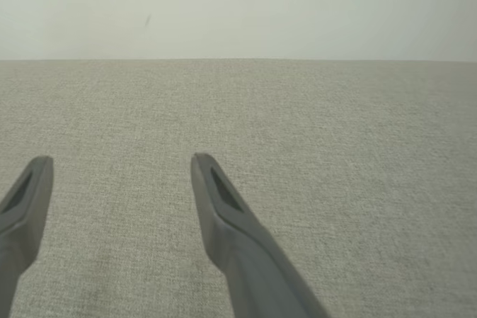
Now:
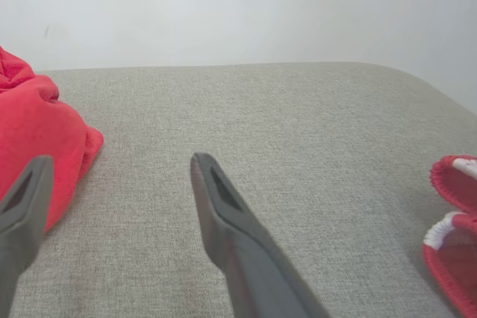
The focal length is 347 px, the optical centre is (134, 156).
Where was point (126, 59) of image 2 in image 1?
[229, 51]
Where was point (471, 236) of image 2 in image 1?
out of view
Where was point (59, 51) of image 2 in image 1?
[161, 41]
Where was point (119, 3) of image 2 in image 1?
out of view
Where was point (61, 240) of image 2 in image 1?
hidden
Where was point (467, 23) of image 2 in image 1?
out of view
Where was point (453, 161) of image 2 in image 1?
out of view
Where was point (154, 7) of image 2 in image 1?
out of view
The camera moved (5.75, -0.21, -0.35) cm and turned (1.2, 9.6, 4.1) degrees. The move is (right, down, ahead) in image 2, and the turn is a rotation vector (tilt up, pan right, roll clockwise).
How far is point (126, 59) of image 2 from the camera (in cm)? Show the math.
In image 1: (229, 51)
Lens distortion: small
Without the rotation = (229, 51) rotated by (-1.2, -9.6, -4.1) degrees = (161, 58)
Shift in x = 161 − 126 = 35 px
Pixels from centre = 161 − 134 = 27 px
Depth = (focal length × move right − pixels from centre × move ahead) ÷ shift = (347 × 5.75 − 27 × (-0.35)) ÷ 35 = (1995.25 − (-9.45)) ÷ 35 = 2004.7 ÷ 35 = 57.3 cm
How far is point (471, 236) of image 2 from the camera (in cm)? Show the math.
In image 1: out of view, so can't triangulate
Depth ≈ 16.0 cm
